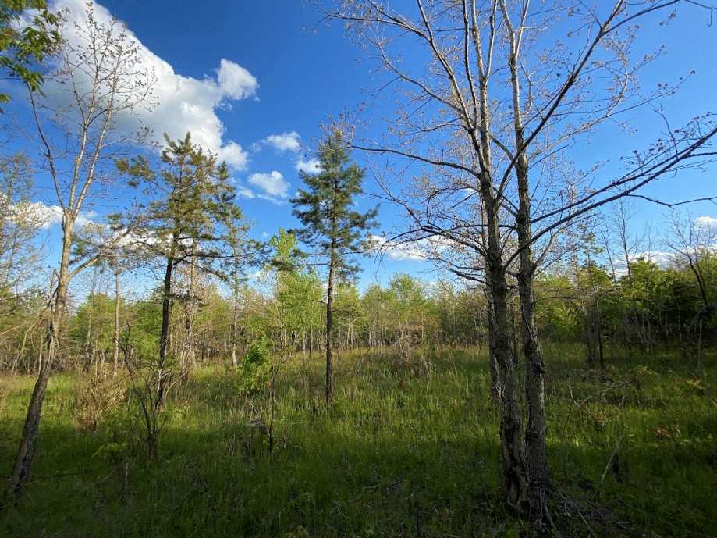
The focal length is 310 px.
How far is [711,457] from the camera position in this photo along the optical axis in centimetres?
491

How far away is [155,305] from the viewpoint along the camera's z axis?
14.3 meters

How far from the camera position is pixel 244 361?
8.97m

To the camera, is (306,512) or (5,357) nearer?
(306,512)

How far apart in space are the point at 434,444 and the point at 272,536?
3513 millimetres

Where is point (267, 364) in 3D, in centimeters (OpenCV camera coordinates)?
(-270, 282, 905)

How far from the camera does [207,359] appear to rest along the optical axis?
1101 inches

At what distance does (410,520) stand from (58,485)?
5.54 meters

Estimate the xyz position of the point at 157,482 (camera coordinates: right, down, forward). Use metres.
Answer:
(-3.25, 3.45, 4.95)

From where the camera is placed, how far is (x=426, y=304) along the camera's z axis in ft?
99.5

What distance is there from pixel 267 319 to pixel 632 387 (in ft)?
60.8

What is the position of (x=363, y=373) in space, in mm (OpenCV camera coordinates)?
(242, 4628, 13531)

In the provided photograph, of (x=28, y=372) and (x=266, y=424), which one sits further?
(x=28, y=372)

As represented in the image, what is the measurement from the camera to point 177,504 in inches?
165

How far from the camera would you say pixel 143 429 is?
7.59m

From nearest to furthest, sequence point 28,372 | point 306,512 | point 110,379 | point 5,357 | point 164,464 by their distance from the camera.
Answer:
point 306,512
point 164,464
point 110,379
point 28,372
point 5,357

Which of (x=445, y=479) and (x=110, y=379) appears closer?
(x=445, y=479)

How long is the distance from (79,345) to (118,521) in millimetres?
22206

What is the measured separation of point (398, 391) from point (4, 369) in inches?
1478

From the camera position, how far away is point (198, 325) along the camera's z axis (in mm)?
17453

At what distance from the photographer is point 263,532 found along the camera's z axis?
3.68 m

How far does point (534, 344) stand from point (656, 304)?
12651 mm

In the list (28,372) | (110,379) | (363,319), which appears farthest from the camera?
(363,319)
